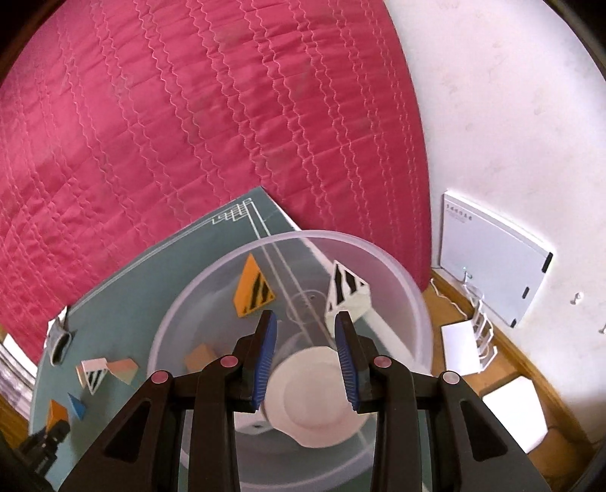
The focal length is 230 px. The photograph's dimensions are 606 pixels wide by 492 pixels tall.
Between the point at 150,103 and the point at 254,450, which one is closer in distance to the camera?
the point at 254,450

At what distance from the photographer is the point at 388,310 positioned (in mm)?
166

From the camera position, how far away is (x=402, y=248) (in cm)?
73.3

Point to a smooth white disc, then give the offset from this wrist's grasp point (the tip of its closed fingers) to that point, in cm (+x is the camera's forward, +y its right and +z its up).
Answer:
[314,397], offset (-0.7, 0.6, -4.9)

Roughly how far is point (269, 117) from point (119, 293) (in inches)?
18.09

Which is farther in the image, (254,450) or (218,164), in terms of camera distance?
(218,164)

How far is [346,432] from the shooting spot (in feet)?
0.322

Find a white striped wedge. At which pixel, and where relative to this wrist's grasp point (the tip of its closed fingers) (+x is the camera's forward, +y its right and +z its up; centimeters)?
(347, 291), offset (3.4, 3.0, 1.1)

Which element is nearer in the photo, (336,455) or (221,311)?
(336,455)

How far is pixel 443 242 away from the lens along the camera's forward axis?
2.436 feet

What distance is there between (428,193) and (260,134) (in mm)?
569

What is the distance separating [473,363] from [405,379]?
0.851m

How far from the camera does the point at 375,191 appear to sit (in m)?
0.581

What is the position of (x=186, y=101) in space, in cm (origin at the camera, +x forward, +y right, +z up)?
(33.4, -22.6, 29.8)

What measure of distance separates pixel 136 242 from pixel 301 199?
394 mm

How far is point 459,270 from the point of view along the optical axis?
71.0 cm

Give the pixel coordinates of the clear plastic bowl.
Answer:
(379,257)

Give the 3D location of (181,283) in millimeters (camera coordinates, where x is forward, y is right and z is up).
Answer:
(295, -173, -39)

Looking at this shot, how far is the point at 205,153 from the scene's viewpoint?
406mm

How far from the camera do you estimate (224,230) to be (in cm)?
36.8
